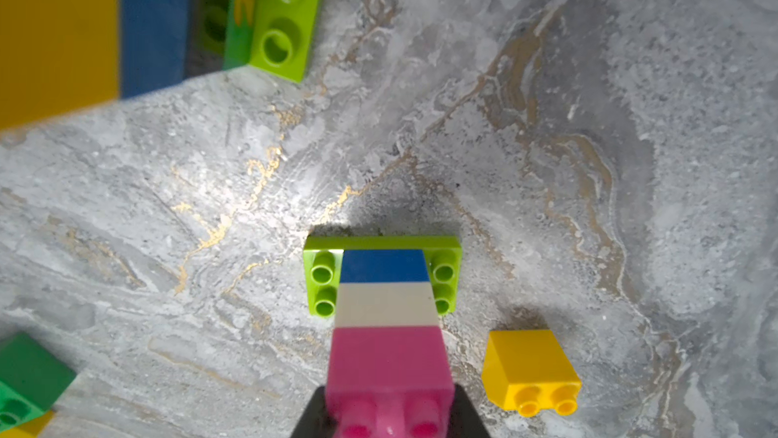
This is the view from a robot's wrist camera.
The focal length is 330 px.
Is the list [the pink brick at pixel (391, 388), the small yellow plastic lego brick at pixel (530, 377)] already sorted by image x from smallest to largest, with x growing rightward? yes
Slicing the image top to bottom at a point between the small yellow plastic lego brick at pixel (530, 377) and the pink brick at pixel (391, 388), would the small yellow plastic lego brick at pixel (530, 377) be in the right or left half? right
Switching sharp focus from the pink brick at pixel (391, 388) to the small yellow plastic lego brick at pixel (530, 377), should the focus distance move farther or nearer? farther
